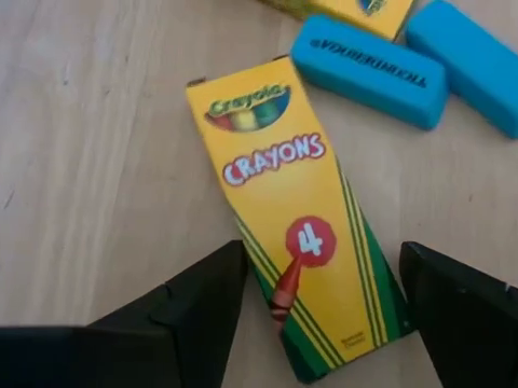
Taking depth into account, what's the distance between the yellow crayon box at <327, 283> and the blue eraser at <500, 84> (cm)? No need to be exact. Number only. 8
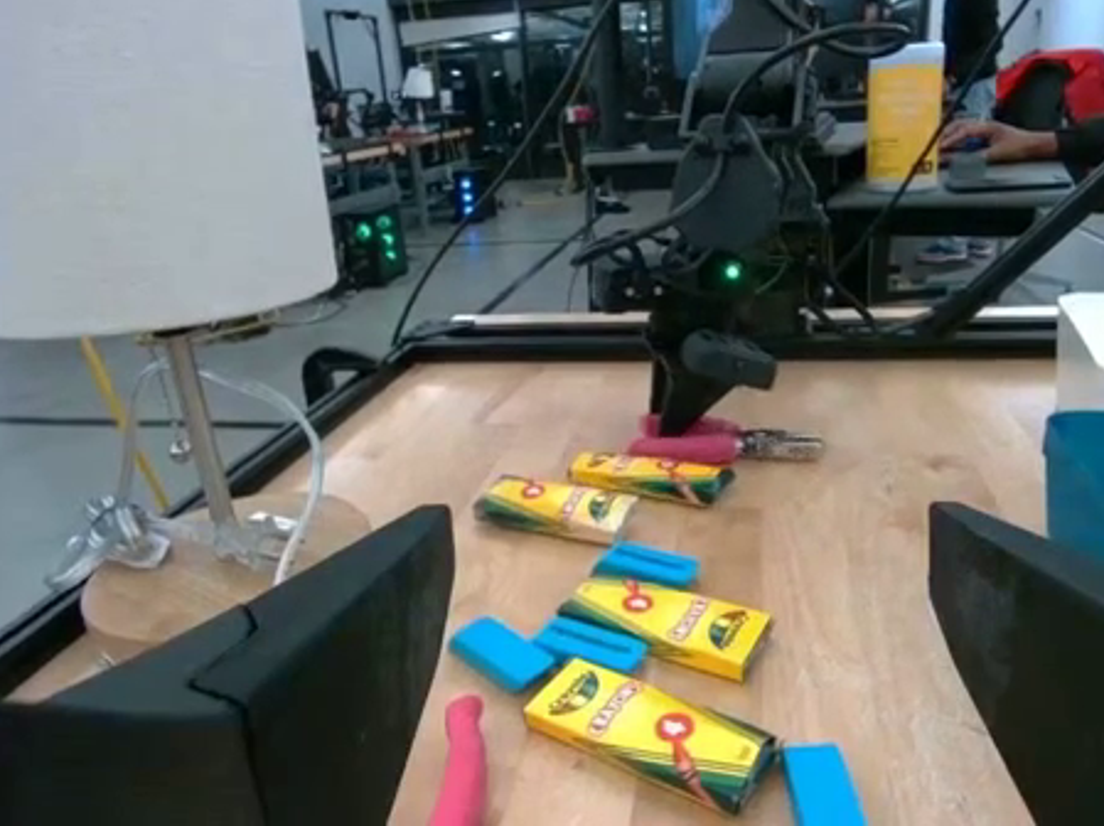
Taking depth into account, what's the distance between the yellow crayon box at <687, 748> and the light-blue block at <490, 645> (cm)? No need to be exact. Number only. 11
